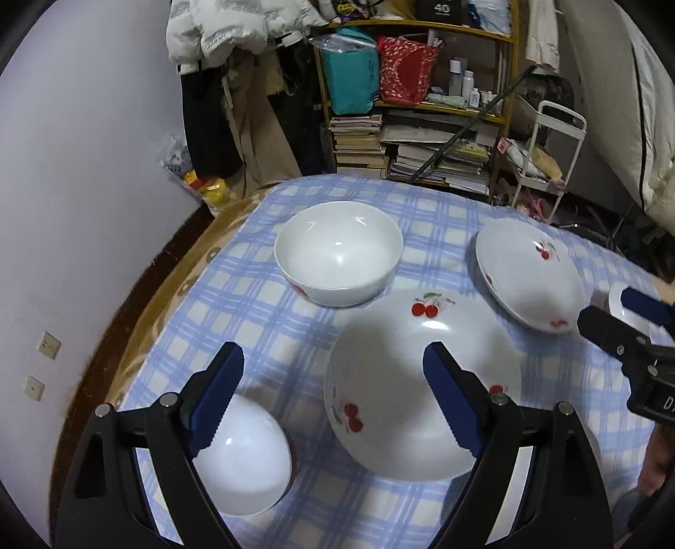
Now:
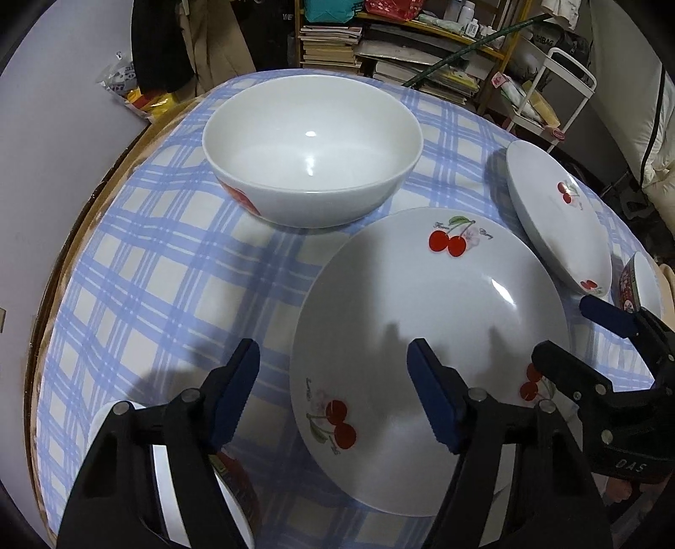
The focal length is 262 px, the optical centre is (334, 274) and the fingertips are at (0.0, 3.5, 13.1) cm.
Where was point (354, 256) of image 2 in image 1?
[364, 321]
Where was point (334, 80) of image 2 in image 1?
[351, 204]
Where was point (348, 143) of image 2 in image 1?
[362, 246]
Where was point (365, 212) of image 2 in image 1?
[373, 294]
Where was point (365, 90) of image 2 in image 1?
[371, 210]
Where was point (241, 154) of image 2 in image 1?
[296, 257]
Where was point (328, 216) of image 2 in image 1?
[350, 298]
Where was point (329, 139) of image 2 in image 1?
[350, 244]
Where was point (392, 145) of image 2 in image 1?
[388, 248]
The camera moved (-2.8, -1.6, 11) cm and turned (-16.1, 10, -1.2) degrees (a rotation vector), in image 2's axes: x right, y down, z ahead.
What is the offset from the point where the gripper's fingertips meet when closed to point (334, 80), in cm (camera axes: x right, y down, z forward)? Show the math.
In image 1: (351, 204)
Lens distortion: too large to triangulate
Depth ≈ 16.2 cm
Right of the camera ≈ 0.1 cm
Down from the camera ≈ -15.1 cm
From the fingertips = (right, down, depth) - fingertips = (0.1, -15.1, 16.2) - (0.0, 3.5, 13.1) = (0.1, -18.6, 3.1) cm
Would the fingertips close on that exact spot? no
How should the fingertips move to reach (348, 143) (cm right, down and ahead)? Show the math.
In image 1: (362, 246)
Lens distortion: small
Without the rotation = (362, 246) rotated by (16.1, -10, 1.2) degrees = (318, 167)
Parallax in x = 318 - 348 = -30 px
Pixels from centre = 318 - 334 = -16 px
Depth = (focal length · move right - pixels from centre · move ahead) / parallax = (262 · (-2.8) - (-16) · 11) / (-30) = (-733.6 - (-176)) / (-30) = -557.6 / (-30) = 18.6 cm
Right of the camera ≈ 1.1 cm
Down from the camera ≈ -10.3 cm
From the fingertips = (right, down, depth) - fingertips = (1.1, -10.3, 18.6) - (0.0, 3.5, 13.1) = (1.1, -13.8, 5.5) cm
Would the fingertips close on that exact spot? no
